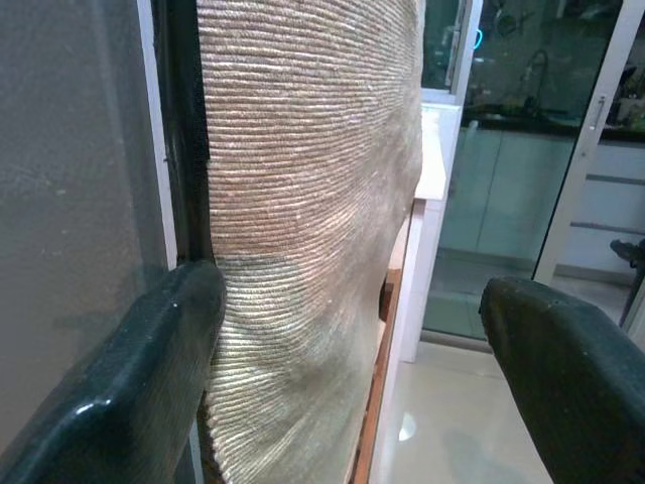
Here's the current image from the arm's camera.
i need the depth for pixel (x=225, y=418)
Roughly is fine. Answer: Somewhere near 11 centimetres.
Which lies at a shorter distance from the camera: the cloth at (x=301, y=151) or pixel (x=112, y=86)? Answer: I'd say pixel (x=112, y=86).
Depth reading at pixel (x=264, y=51)? Roughly is fine. Answer: The camera is 9 centimetres from pixel (x=264, y=51).
